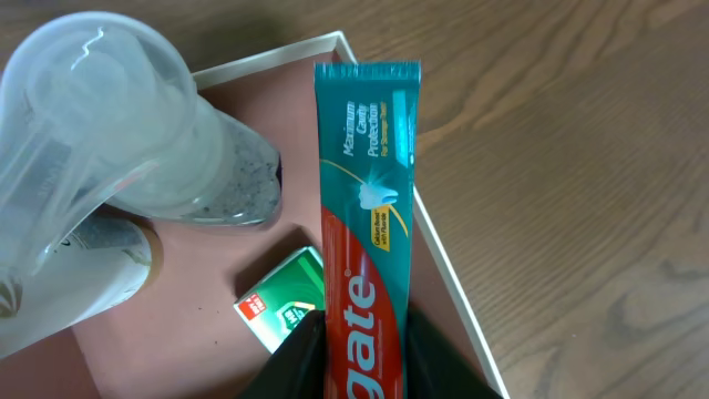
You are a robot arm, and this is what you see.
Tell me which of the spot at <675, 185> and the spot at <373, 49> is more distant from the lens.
spot at <675, 185>
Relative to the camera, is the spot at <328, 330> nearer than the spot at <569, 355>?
yes
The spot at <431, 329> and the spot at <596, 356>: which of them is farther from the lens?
spot at <596, 356>
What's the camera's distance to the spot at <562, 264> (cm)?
28.6
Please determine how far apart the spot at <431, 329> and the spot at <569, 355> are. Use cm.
26.1
